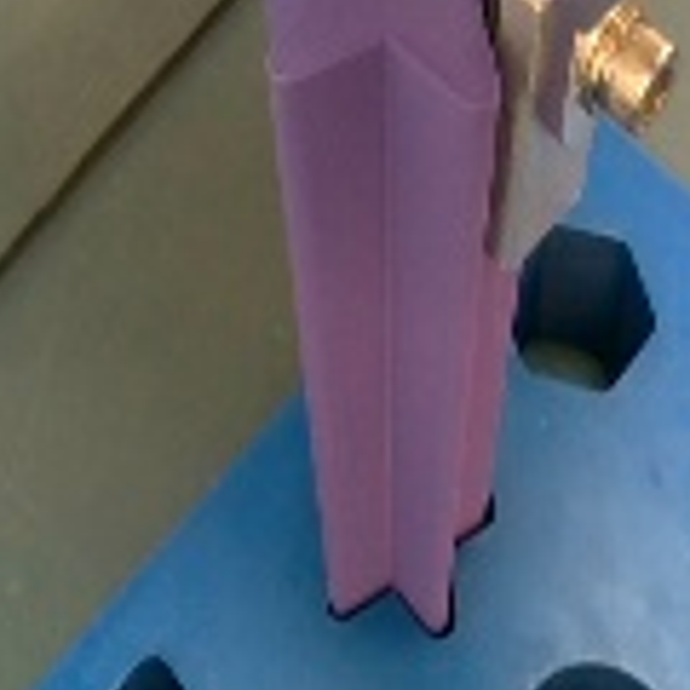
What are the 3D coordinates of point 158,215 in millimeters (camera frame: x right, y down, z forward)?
(-68, -36, 332)

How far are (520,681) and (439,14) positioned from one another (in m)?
0.130

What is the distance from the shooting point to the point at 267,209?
33.0cm

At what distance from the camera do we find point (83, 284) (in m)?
0.322

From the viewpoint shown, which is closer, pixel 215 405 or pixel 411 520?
pixel 411 520

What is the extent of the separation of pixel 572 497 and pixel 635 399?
2.8 cm

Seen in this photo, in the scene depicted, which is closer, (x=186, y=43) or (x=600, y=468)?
(x=600, y=468)

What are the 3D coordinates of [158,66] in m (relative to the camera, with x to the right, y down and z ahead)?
(-0.073, -0.082, 0.354)

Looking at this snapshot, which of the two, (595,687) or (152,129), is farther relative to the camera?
(152,129)

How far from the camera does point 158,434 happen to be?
0.973 ft

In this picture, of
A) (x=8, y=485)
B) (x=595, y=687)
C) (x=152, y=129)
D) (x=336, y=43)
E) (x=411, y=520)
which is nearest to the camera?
(x=336, y=43)

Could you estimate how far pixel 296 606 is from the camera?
0.221 metres

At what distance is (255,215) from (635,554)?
0.168 metres

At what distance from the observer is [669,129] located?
0.331 metres

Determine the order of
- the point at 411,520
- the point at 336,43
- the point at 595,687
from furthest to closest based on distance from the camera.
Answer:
the point at 595,687, the point at 411,520, the point at 336,43

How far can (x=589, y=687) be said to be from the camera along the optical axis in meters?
0.220

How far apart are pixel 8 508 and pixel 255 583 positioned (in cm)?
10.8

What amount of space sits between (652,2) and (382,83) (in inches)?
10.56

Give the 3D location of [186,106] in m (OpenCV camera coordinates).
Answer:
(-0.061, -0.070, 0.351)

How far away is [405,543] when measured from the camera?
7.96 inches

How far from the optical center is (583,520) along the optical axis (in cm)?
22.3

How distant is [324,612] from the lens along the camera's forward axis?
22.0 cm
